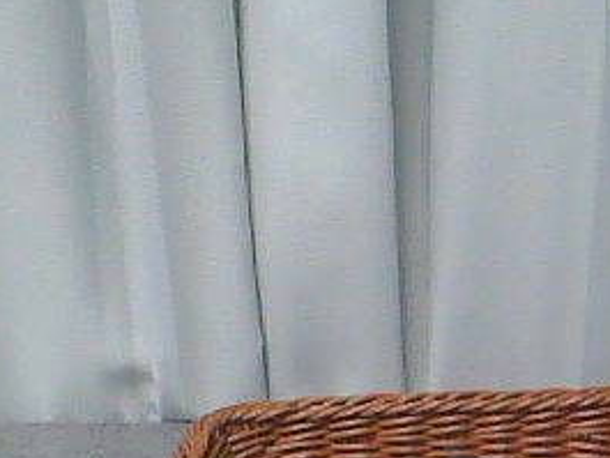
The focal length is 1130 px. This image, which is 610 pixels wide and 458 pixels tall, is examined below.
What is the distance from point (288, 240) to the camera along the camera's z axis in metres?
0.63

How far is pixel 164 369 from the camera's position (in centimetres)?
66.7

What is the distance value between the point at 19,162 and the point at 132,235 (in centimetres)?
7.2

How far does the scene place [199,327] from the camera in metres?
0.65

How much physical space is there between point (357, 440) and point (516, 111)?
19.7 cm

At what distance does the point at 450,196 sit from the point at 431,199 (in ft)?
0.04

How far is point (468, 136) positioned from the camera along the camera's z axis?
604 mm

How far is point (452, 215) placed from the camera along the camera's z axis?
0.62 meters

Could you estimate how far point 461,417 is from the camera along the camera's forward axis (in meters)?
0.52

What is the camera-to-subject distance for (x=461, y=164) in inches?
24.00

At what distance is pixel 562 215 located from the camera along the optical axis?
2.005ft

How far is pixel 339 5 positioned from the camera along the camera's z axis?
0.59m

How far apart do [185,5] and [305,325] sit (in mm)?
186

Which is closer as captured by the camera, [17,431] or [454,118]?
[454,118]

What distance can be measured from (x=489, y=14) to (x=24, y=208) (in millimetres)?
279

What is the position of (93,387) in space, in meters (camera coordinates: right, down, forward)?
(-0.124, 0.094, 0.685)

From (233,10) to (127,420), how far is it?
0.25m

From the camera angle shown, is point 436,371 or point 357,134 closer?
point 357,134

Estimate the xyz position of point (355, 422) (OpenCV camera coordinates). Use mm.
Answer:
(23, 89, 520)

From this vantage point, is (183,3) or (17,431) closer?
(183,3)

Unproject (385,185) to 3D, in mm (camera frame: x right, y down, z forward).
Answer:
(44, -24, 616)
